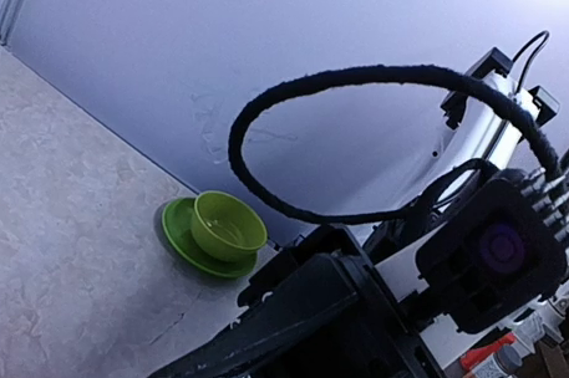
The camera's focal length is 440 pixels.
Prompt: What would the coordinates of the green cup be in the camera's reference frame (x forward, y left, z up), in cm?
Response: (63.6, 9.7, -4.0)

